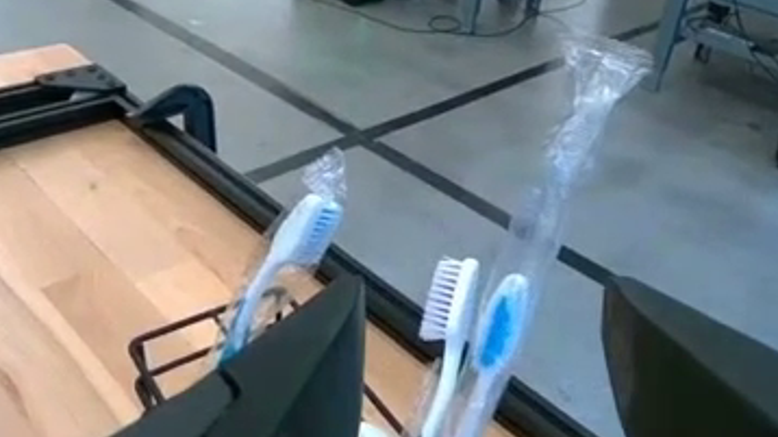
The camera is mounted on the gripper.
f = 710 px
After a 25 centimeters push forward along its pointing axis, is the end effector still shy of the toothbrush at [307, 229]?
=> no
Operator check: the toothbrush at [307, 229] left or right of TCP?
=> left
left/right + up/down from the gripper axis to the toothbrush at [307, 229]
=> 5.3 centimeters to the left; 4.7 centimeters down
